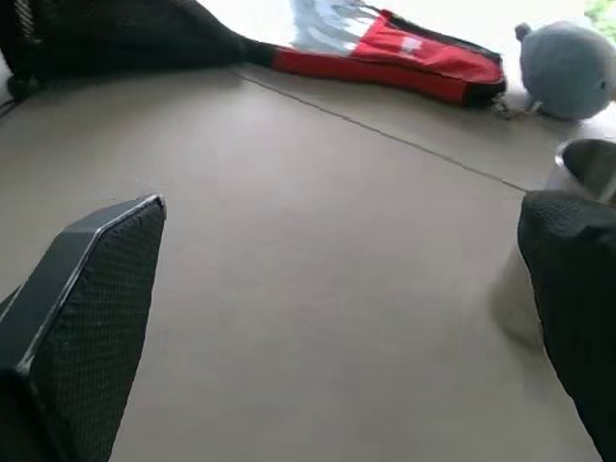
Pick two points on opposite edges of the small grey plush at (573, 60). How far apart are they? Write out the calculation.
Real size ≈ 7.7 cm
Edge pixels: (569, 20), (581, 120)
Size in the image = √((581 - 569)² + (120 - 20)²) = 101 px
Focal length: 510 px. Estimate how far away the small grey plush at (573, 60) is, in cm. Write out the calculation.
Depth = focal length · real size / size in the image = 510 · 7.7 / 101 = 38.9 cm
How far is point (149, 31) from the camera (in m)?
0.310
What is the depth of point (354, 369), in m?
0.196
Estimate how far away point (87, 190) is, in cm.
23.9
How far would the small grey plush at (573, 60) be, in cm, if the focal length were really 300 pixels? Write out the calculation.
Depth = focal length · real size / size in the image = 300 · 7.7 / 101 = 22.9 cm
